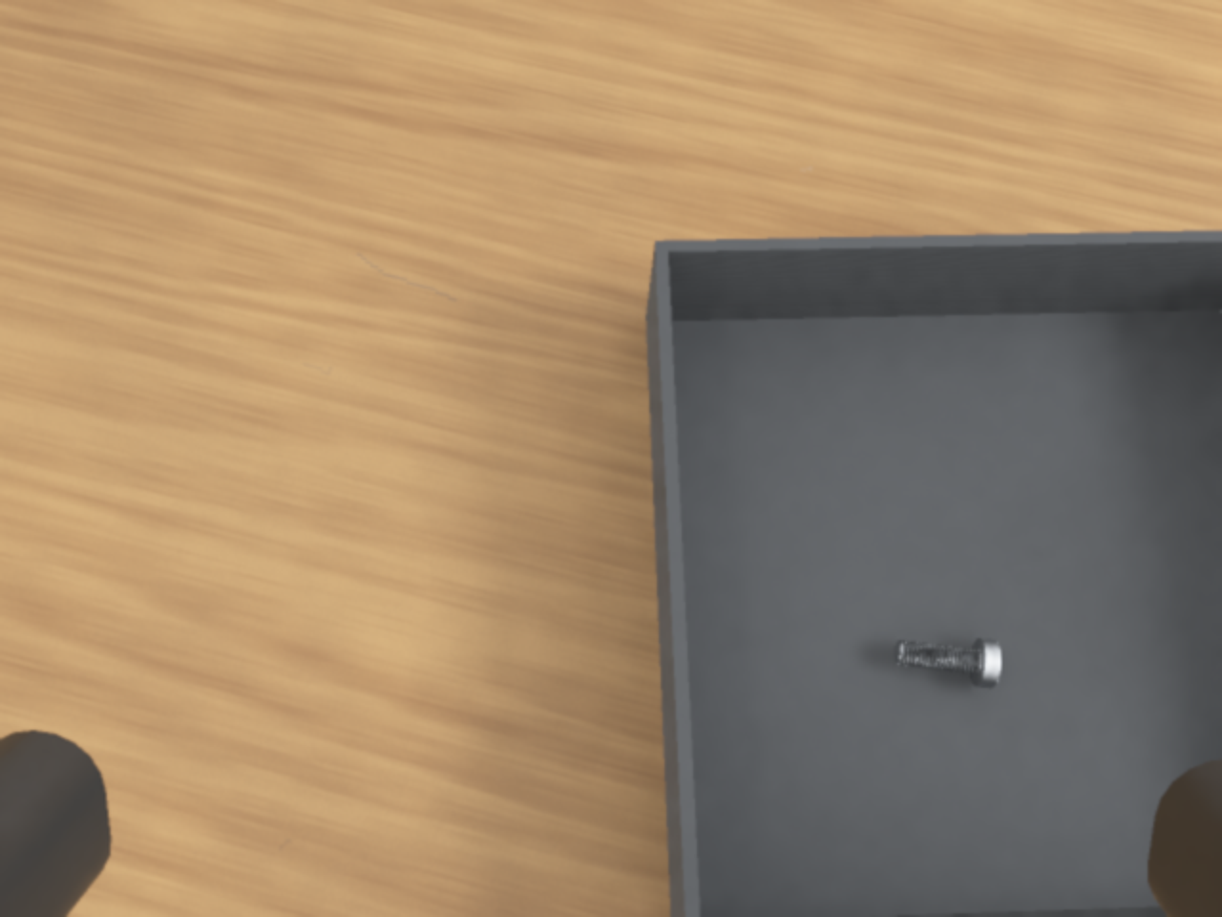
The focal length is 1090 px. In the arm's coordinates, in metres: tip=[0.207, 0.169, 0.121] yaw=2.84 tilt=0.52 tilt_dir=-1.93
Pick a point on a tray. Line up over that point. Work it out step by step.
Tray: pixel (936, 520)
Where the gripper would land: (603, 787)
Gap right in the picture ~ 0.081 m
Gap up in the picture ~ 0.066 m
Picture right, in the arm's axes = (cos(yaw), sin(yaw)) = (cos(2.84), sin(2.84)) = (-0.955, 0.297)
Picture up, in the arm's axes = (-sin(yaw), cos(yaw)) = (-0.297, -0.955)
Move = gap right * picture right + gap up * picture up = 0.081 * (-0.955, 0.297) + 0.066 * (-0.297, -0.955) = (-0.097, -0.039) m
Target = tip + move = (0.207, 0.169) + (-0.097, -0.039) = (0.110, 0.130) m
Length of the move = sqrt((-0.097)**2 + (-0.039)**2) = 0.105 m
Lined up already (within 0.02 m)? 0.105 >= 0.02, so no
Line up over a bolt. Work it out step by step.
Bolt: pixel (955, 660)
Where the gripper would land: (603, 787)
Gap right in the picture ~ 0.082 m
Gap up in the picture ~ 0.031 m
Picture right, in the arm's axes = (cos(yaw), sin(yaw)) = (cos(2.84), sin(2.84)) = (-0.955, 0.297)
Picture up, in the arm's axes = (-sin(yaw), cos(yaw)) = (-0.297, -0.955)
Move = gap right * picture right + gap up * picture up = 0.082 * (-0.955, 0.297) + 0.031 * (-0.297, -0.955) = (-0.088, -0.005) m
Target = tip + move = (0.207, 0.169) + (-0.088, -0.005) = (0.119, 0.164) m
Length of the move = sqrt((-0.088)**2 + (-0.005)**2) = 0.088 m
Lined up already (within 0.02 m)? 0.088 >= 0.02, so no
